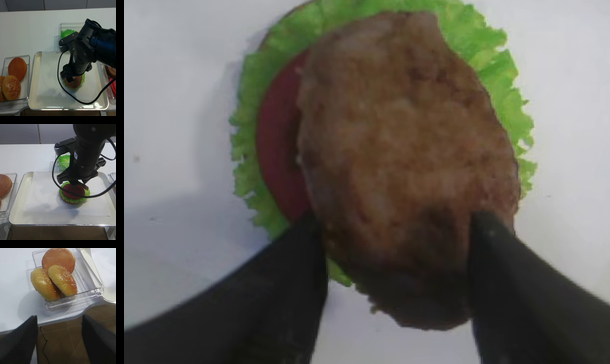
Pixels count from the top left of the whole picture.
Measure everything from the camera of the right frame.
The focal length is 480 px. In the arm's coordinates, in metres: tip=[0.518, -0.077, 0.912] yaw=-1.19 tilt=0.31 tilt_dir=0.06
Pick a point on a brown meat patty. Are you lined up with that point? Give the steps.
Brown meat patty: pixel (403, 160)
Going straight down, the gripper lands at: (399, 248)
Gap right in the image ≈ 0.000 m
Gap up in the image ≈ 0.024 m
Image right, in the arm's axes = (cos(yaw), sin(yaw)) = (cos(-1.19), sin(-1.19)) = (0.372, -0.928)
Image up, in the arm's axes = (-sin(yaw), cos(yaw)) = (0.928, 0.372)
Move = gap right × image right + gap up × image up = 0.000 × (0.372, -0.928) + 0.024 × (0.928, 0.372) = (0.022, 0.009) m
New position = tip + move = (0.518, -0.077) + (0.022, 0.009) = (0.540, -0.068) m
Length of the move = √(0.022² + 0.009²) = 0.024 m
Lined up (within 0.02 m)? 0.024 ≥ 0.02, so no
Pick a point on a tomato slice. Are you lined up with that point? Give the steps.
Tomato slice: pixel (279, 142)
Going straight down, the gripper lands at: (399, 248)
Gap right in the image ≈ -0.036 m
Gap up in the image ≈ 0.024 m
Image right, in the arm's axes = (cos(yaw), sin(yaw)) = (cos(-1.19), sin(-1.19)) = (0.372, -0.928)
Image up, in the arm's axes = (-sin(yaw), cos(yaw)) = (0.928, 0.372)
Move = gap right × image right + gap up × image up = -0.036 × (0.372, -0.928) + 0.024 × (0.928, 0.372) = (0.009, 0.042) m
New position = tip + move = (0.518, -0.077) + (0.009, 0.042) = (0.527, -0.035) m
Length of the move = √(0.009² + 0.042²) = 0.043 m
Lined up (within 0.02 m)? 0.043 ≥ 0.02, so no
